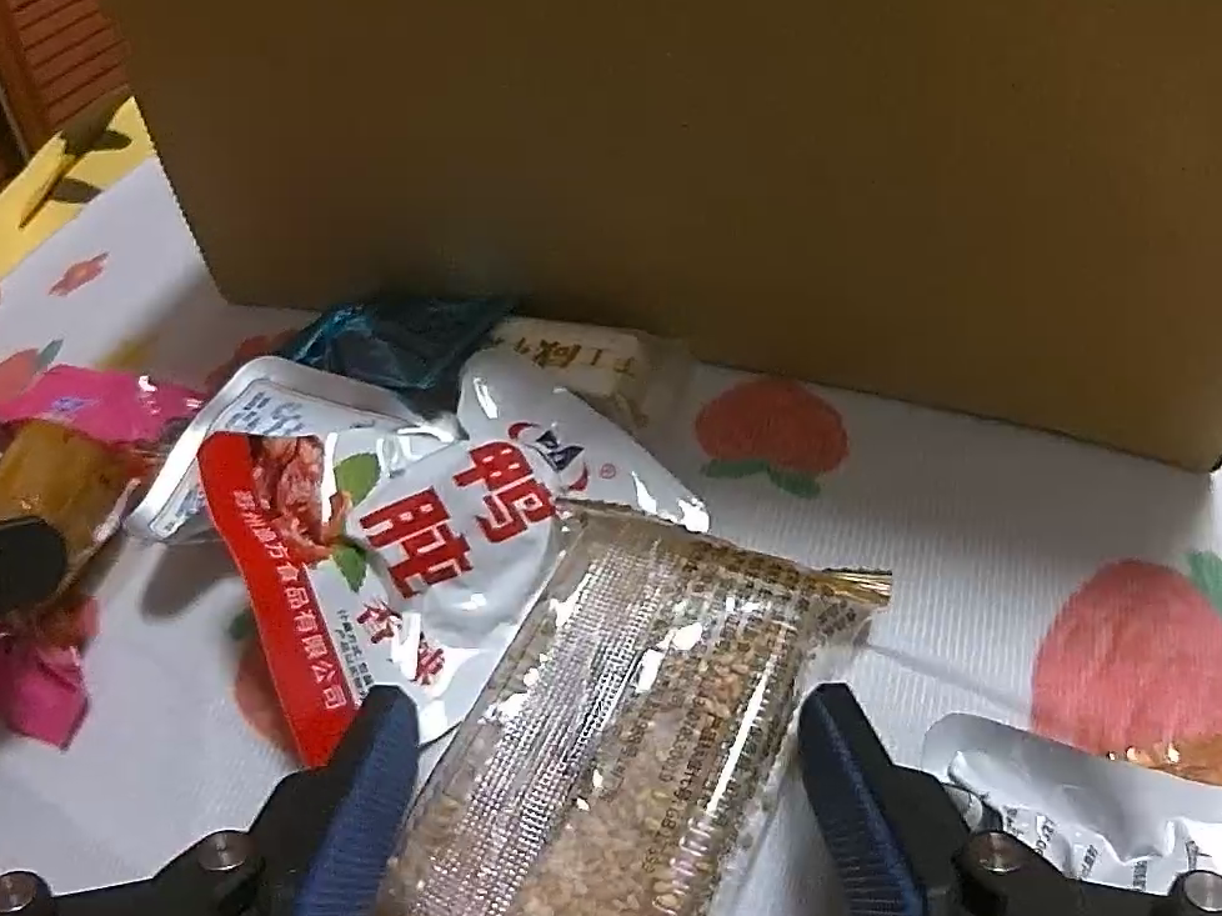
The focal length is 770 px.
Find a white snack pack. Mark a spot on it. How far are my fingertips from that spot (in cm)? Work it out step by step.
Where the fingertips would meet: at (612, 717), depth ≈ 12.9 cm
White snack pack: at (512, 401), depth ≈ 16.3 cm
Forward = object depth − fingertip depth = 16.3 − 12.9 = 3.4 cm
Right of the fingertips ≈ -2.1 cm
Down from the fingertips ≈ -5.8 cm
Distance = √(forward² + right² + down²) = √(3.4² + (-2.1)² + (-5.8)²) = 7.0 cm
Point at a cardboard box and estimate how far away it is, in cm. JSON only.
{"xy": [950, 130], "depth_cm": 11.7}
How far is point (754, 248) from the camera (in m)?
0.15
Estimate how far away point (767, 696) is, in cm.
10.8
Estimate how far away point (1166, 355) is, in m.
0.13
